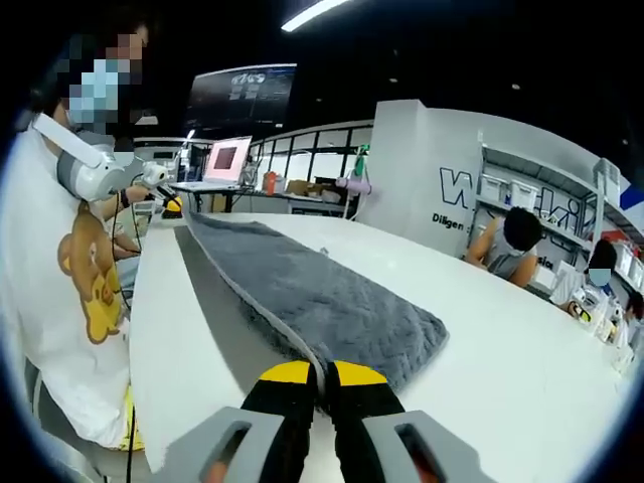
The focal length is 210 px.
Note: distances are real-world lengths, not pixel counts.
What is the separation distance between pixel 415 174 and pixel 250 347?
2.903 meters

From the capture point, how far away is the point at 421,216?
250.8 centimetres

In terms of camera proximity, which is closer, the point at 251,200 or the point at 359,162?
the point at 251,200

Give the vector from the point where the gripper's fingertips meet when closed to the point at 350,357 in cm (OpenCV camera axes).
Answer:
(1.8, 4.8, 7.7)

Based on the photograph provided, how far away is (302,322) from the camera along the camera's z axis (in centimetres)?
25.8

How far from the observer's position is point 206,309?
0.249 metres

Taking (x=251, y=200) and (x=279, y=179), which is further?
(x=279, y=179)

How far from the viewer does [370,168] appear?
2.906 meters

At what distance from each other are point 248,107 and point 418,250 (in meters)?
1.019

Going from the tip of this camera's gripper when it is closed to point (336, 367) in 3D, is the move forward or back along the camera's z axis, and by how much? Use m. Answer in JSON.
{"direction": "back", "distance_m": 0.030}

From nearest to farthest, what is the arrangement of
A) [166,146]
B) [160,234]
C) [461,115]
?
[160,234], [461,115], [166,146]

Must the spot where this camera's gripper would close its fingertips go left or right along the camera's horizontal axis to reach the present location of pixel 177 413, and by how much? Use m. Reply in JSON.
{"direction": "left", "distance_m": 0.126}

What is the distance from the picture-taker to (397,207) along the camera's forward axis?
8.877 feet

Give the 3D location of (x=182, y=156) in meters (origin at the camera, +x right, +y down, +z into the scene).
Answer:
(-4.380, -3.219, 4.977)

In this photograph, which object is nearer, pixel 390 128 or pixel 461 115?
pixel 461 115

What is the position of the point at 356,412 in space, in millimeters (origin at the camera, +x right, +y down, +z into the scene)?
(12, 56, 62)

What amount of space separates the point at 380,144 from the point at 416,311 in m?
3.106

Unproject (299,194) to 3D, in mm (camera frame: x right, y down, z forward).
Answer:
(-369, -1019, 3219)

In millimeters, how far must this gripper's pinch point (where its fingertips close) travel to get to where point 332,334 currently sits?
120

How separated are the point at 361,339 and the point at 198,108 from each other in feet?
4.026

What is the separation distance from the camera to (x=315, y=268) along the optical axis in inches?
16.64

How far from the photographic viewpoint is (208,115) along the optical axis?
0.759 metres

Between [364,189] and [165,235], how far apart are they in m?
2.646

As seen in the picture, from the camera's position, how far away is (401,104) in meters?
2.381

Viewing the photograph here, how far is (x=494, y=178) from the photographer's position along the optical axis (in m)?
1.437

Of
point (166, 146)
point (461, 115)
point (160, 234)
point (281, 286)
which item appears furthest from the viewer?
point (166, 146)

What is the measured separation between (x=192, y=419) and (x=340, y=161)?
4370 mm
